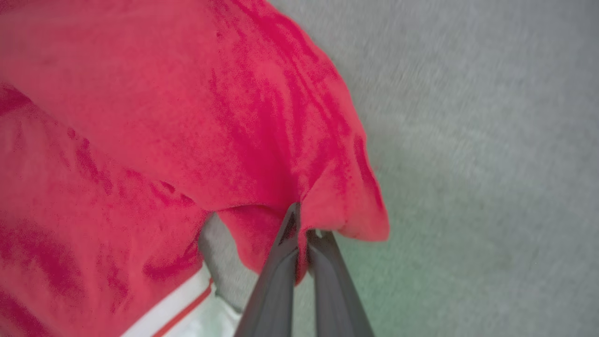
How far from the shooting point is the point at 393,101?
0.440 ft

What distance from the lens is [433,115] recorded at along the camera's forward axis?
132 millimetres

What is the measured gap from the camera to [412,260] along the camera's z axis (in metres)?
0.129

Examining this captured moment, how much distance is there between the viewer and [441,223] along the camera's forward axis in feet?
0.421

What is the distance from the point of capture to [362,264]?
5.19 inches

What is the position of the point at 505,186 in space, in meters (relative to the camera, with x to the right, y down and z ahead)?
(0.117, 0.010, 0.127)

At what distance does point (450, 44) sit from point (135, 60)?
19.7 cm

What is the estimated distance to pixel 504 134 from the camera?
129mm

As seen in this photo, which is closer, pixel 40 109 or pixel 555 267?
pixel 555 267

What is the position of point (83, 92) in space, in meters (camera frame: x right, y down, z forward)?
(-0.140, -0.049, 0.146)

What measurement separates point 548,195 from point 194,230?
0.204 m

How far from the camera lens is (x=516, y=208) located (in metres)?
0.126

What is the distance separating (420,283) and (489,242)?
0.147 feet

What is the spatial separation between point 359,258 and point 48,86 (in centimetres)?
23.0

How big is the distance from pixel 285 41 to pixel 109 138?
12.4 cm

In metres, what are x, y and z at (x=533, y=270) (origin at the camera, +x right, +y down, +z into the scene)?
(0.132, 0.058, 0.124)

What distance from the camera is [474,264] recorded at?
4.97 inches

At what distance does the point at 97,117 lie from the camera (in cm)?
14.3

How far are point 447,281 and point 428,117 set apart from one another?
93 millimetres
